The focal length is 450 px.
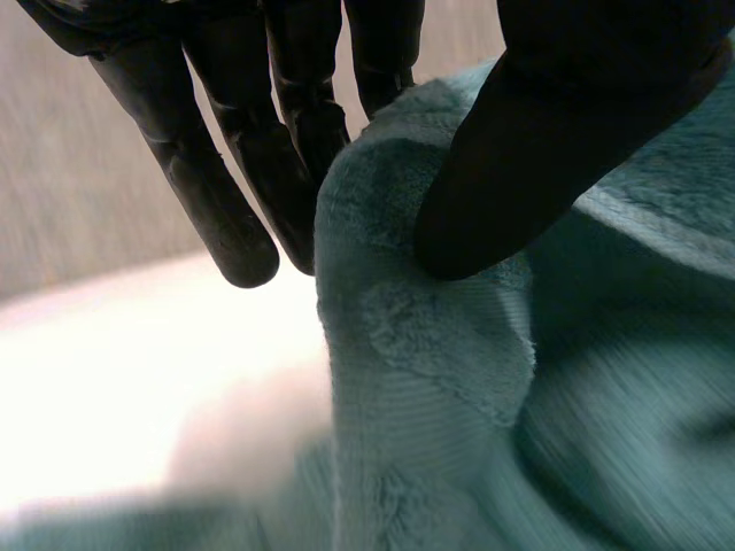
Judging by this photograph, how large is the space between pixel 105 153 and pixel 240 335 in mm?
344

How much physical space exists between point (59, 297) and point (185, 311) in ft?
0.707

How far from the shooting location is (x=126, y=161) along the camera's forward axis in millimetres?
548

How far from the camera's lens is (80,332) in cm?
39.2

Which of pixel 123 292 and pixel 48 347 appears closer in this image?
pixel 48 347

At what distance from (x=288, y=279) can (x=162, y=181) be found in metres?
0.245

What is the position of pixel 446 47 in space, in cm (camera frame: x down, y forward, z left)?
(-31.5, 60.8, -10.5)

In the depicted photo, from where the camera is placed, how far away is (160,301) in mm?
447

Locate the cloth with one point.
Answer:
[425, 378]

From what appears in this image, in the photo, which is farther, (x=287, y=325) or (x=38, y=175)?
(x=38, y=175)

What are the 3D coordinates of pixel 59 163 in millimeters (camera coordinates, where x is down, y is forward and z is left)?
(-138, 530, 367)

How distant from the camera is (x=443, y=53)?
609 mm

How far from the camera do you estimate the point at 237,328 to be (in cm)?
37.1

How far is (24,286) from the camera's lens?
1.834ft

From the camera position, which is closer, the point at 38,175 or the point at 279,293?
the point at 279,293

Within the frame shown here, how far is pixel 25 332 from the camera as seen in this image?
1.374 feet

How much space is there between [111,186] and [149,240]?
0.078 meters

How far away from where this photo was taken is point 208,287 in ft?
1.528
